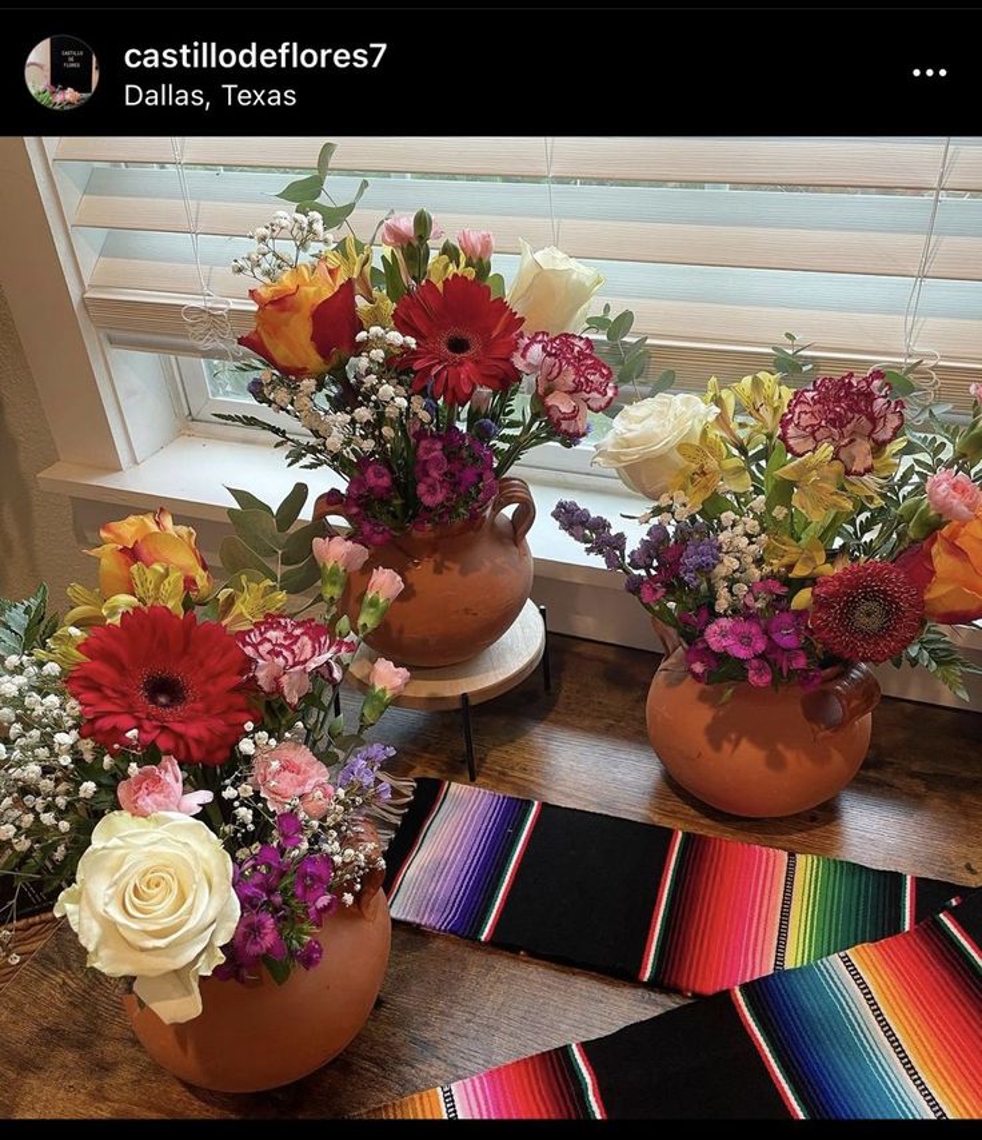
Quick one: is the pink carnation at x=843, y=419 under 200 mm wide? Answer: yes
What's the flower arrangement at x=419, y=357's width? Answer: I'd estimate 248 mm.
